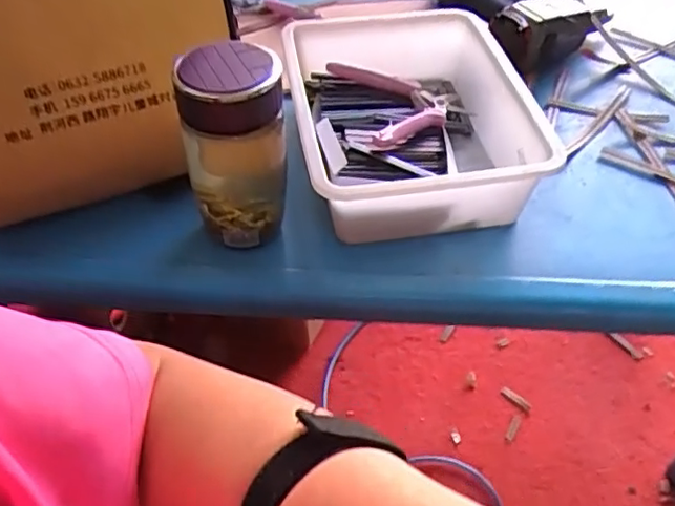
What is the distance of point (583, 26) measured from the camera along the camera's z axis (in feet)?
2.40

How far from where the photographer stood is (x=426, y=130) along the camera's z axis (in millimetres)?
609

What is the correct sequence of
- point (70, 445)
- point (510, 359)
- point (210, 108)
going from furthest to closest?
1. point (510, 359)
2. point (210, 108)
3. point (70, 445)

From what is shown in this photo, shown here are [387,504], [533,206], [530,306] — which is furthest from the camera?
[533,206]

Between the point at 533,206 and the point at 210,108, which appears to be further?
the point at 533,206

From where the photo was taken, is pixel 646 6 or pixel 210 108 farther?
pixel 646 6

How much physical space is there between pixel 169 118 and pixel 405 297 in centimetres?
24.3

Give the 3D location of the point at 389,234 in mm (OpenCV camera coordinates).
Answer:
(44, -15, 550)

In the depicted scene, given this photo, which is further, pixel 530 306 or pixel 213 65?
pixel 530 306

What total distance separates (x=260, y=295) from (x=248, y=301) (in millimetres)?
11

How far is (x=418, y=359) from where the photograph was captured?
103.4 centimetres

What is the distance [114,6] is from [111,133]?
0.10 m

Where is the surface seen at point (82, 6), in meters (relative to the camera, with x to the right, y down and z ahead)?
(-0.184, -0.177, 0.473)

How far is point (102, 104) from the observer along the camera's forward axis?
20.28 inches

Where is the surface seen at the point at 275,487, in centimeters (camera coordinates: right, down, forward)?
(-2.3, 8.8, 24.7)

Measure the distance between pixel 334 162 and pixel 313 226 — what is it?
2.37 inches

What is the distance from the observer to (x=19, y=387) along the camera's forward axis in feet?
0.79

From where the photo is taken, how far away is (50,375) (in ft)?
0.83

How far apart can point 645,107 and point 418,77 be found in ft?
0.78

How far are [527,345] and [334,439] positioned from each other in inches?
32.90

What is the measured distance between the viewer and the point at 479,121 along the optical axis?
64.9cm

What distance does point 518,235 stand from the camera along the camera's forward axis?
1.849ft

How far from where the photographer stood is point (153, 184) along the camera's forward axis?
56.9 cm
